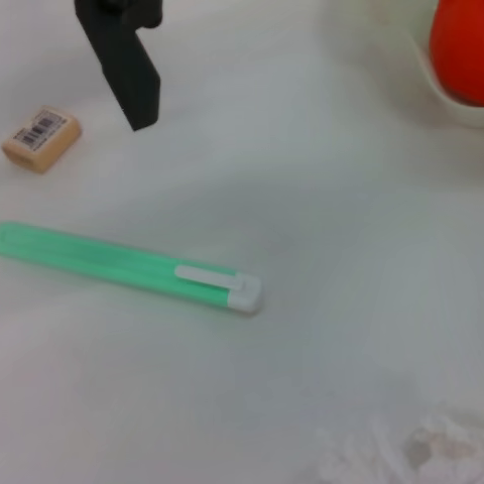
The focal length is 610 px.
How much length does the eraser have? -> 1.4 inches
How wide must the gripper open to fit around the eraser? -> 0.9 inches
